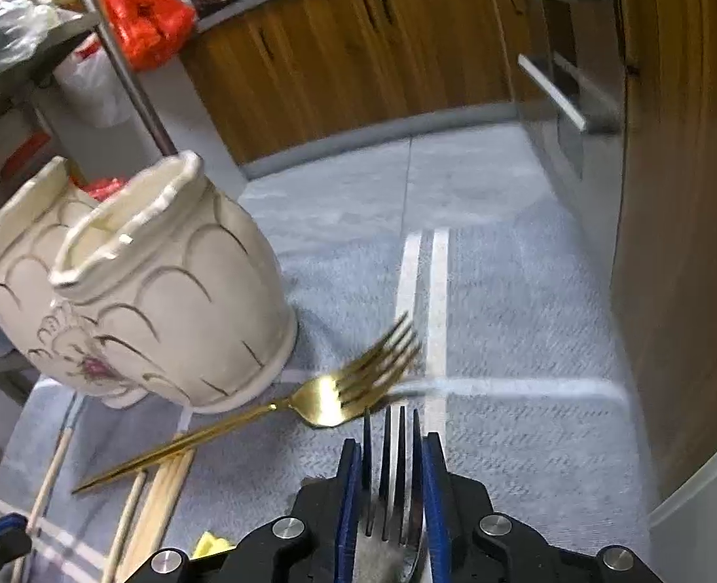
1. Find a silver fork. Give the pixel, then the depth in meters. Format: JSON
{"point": [390, 548], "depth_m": 0.110}
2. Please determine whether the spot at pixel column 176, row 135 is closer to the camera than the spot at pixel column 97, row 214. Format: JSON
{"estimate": false}
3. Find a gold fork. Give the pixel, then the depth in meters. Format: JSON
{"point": [328, 401], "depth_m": 0.162}
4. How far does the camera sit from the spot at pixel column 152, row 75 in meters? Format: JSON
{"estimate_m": 1.224}
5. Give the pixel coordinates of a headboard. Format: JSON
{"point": null}
